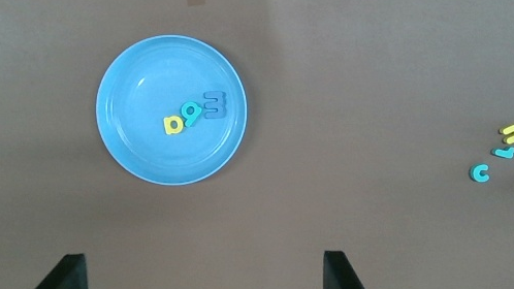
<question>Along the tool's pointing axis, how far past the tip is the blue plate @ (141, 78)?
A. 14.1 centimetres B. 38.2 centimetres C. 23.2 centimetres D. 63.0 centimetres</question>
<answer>B. 38.2 centimetres</answer>
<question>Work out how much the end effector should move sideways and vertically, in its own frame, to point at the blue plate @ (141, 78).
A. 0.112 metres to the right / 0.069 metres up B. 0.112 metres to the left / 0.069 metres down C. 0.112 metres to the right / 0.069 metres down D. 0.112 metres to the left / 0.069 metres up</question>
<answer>D. 0.112 metres to the left / 0.069 metres up</answer>
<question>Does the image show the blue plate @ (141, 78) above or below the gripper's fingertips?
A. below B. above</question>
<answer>B. above</answer>
